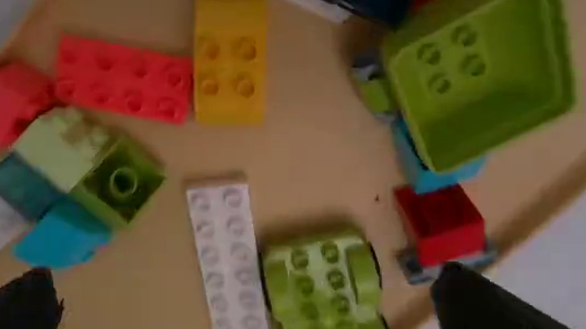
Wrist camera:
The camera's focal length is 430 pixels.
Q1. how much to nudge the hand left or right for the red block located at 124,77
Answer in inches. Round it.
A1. Left 2 inches

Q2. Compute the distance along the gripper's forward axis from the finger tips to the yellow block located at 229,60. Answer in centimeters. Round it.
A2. 12 centimeters

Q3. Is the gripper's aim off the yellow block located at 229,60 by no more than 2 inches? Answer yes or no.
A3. Yes

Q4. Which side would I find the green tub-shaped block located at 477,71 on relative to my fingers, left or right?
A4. Right

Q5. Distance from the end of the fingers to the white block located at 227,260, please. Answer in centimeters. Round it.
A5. 15 centimeters

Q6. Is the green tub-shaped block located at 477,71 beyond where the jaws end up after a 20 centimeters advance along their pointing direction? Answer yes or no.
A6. No

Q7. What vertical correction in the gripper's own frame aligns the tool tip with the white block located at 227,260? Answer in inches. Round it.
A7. Down 4 inches

